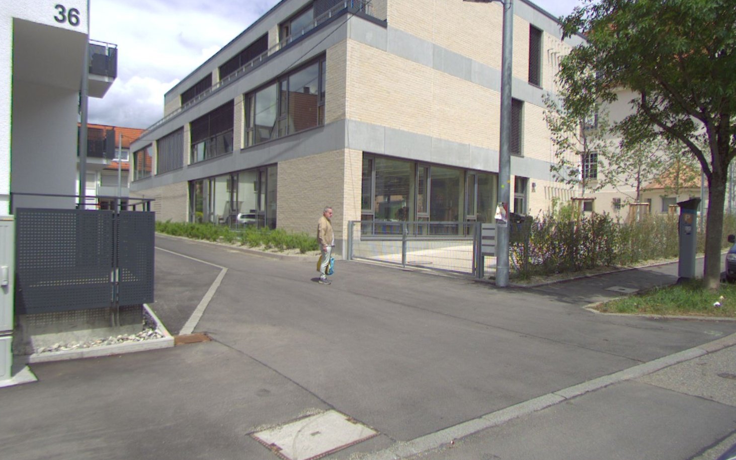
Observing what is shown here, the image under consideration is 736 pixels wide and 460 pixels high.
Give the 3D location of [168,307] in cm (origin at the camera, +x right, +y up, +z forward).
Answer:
(-314, -117, 763)

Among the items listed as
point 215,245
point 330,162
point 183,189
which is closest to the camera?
point 330,162

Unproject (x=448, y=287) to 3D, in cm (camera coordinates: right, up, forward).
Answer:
(166, -116, 1067)

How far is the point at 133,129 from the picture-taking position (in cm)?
5828

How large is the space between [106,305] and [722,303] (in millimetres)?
9713

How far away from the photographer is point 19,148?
256 inches

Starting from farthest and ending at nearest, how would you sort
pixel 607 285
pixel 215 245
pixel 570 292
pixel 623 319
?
pixel 215 245, pixel 607 285, pixel 570 292, pixel 623 319

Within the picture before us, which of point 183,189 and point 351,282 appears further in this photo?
point 183,189

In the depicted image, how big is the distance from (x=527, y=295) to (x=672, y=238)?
11.7 metres

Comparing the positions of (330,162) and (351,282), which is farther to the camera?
(330,162)

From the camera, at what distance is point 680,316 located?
8.36m

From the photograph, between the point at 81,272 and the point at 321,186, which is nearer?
the point at 81,272

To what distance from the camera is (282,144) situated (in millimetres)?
20129

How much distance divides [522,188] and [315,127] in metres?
12.3

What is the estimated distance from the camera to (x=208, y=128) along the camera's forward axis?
27629 mm

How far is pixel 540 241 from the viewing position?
11.8 metres

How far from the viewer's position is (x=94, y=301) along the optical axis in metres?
5.12

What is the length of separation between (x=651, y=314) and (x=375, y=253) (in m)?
10.1

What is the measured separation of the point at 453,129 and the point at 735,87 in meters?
12.3

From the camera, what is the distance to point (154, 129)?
37.2m

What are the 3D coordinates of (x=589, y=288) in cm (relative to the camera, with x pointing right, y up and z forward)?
(460, -118, 1098)

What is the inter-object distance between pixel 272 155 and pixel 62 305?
1643 cm

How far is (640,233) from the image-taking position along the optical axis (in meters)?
16.4
